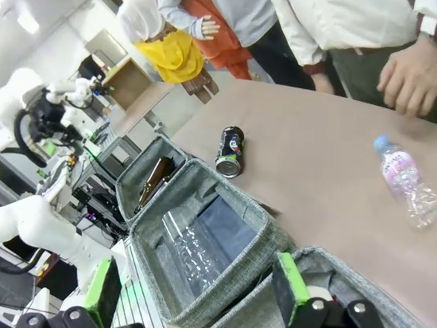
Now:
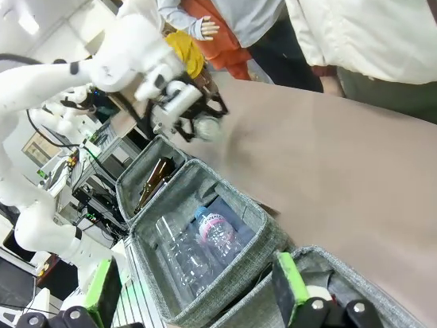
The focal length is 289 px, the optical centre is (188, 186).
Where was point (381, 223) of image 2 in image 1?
[382, 223]
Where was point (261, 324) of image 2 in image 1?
[261, 324]
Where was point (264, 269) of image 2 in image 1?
[265, 270]
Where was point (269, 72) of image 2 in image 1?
[270, 71]
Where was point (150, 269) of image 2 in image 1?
[150, 269]
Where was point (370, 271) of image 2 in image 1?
[371, 272]
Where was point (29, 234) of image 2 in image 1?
[28, 233]
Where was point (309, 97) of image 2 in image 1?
[308, 96]
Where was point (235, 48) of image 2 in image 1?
[236, 48]
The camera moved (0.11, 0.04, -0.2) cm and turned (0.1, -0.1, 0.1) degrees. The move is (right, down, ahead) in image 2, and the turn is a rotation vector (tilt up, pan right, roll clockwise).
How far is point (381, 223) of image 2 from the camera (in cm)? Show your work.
Match in image 1: (382, 223)
Lens distortion: too large to triangulate
Depth by eye ≈ 34.6 cm
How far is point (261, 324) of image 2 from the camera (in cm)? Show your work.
Match in image 1: (261, 324)
Lens distortion: too large to triangulate
Depth by eye ≈ 36.0 cm
